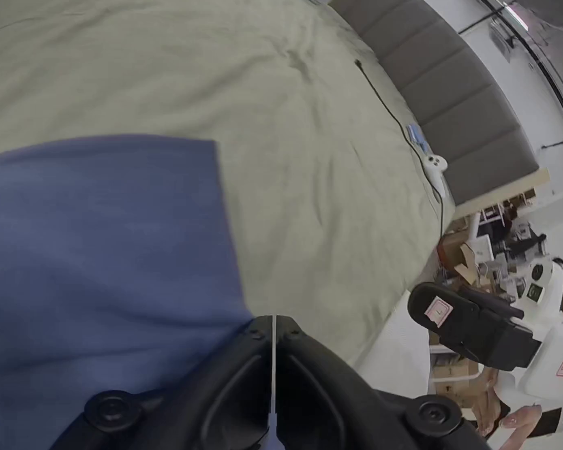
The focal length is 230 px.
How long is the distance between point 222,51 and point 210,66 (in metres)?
0.04

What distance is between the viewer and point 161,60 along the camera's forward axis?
0.14 m

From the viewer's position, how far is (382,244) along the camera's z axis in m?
0.24

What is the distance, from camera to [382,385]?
189 mm

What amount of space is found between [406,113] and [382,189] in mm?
518

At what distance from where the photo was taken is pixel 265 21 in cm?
27.5

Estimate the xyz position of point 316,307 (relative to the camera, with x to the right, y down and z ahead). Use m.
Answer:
(0.025, 0.059, 0.157)

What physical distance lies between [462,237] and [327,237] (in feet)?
6.93

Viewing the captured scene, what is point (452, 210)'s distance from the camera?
0.60 meters

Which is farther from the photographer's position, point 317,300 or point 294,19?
point 294,19

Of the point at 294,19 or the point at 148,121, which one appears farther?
the point at 294,19

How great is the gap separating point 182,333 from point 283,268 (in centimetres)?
7.6

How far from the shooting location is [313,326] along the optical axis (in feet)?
0.50

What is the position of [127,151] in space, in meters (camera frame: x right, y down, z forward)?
(-0.087, -0.042, 0.108)

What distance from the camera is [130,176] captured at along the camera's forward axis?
10.6 cm

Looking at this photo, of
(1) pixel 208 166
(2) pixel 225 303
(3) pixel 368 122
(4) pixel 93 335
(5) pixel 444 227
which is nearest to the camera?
(4) pixel 93 335

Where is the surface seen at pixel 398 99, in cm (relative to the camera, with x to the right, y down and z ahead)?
(39.0, -41.3, 62.6)

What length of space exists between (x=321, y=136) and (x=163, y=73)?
166 millimetres

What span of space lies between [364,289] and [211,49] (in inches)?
10.86

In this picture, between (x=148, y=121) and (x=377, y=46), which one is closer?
(x=148, y=121)

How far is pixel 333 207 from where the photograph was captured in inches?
8.03

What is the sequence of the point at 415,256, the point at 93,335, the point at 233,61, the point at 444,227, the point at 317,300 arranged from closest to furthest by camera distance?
the point at 93,335, the point at 317,300, the point at 233,61, the point at 415,256, the point at 444,227

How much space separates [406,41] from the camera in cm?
59.8
